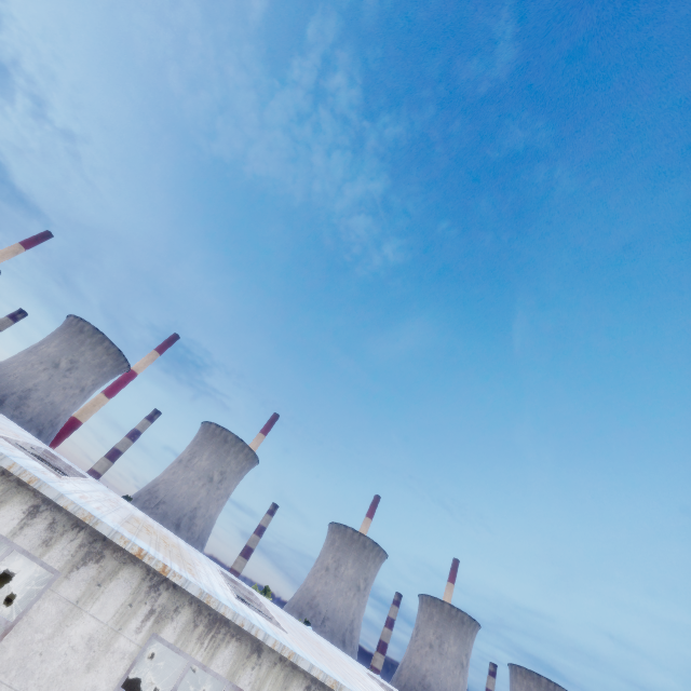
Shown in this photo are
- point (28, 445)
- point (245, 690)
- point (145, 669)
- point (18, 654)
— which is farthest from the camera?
point (145, 669)

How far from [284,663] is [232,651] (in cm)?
143

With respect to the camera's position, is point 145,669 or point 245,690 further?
point 145,669

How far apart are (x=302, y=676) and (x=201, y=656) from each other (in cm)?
272

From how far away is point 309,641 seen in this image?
12195 mm

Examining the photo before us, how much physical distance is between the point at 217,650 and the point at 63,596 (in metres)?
3.67

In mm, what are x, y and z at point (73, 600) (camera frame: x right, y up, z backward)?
(-5882, -5531, -7484)

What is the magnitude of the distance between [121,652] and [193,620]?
146 centimetres

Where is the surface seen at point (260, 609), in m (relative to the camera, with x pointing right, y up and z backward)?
(-3.15, -9.83, -12.86)

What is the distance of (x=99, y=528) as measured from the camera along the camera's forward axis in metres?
7.86

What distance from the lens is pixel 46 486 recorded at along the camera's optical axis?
25.3 ft

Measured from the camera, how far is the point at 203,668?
8102mm

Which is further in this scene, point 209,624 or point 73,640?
point 209,624

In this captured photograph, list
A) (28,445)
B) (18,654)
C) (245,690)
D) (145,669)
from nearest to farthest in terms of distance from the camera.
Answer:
(18,654) → (245,690) → (28,445) → (145,669)

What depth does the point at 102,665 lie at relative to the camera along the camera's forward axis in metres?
7.30

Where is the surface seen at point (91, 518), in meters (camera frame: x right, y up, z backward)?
(-5.78, -3.94, -7.86)

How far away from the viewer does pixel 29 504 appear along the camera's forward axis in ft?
25.4

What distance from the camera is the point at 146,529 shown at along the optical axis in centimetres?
1121

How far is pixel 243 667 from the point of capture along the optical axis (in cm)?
841

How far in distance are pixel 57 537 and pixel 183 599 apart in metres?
3.19

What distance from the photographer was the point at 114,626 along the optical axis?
25.0ft

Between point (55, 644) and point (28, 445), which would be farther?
point (28, 445)

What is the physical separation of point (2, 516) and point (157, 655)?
1834cm
